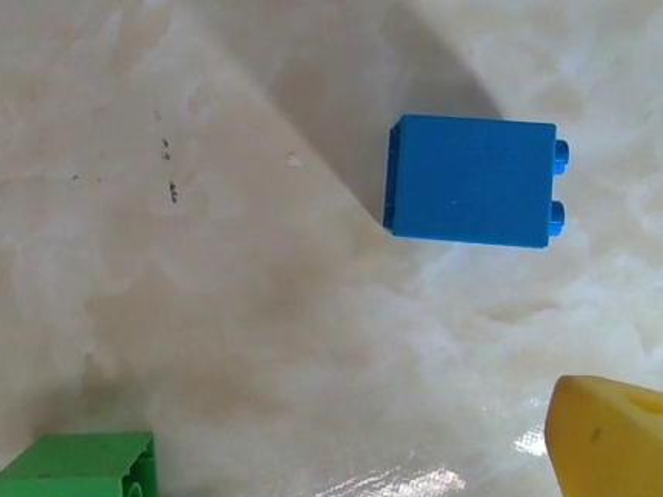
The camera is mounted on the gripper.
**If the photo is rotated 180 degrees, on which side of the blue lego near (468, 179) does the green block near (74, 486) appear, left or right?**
Right.

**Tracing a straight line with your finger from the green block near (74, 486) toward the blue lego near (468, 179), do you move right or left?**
Right.

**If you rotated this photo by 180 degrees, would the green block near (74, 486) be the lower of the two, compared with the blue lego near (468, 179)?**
No.

